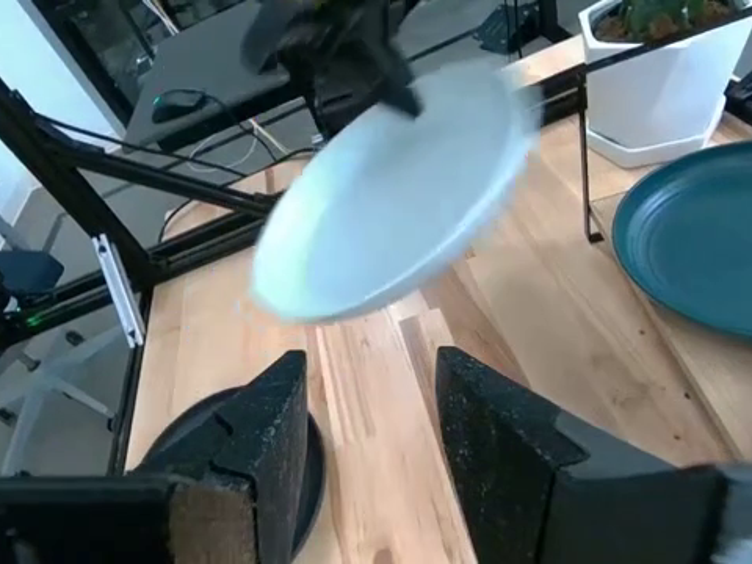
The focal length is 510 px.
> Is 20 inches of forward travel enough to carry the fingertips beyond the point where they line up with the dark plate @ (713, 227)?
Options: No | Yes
Yes
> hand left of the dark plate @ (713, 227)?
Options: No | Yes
Yes
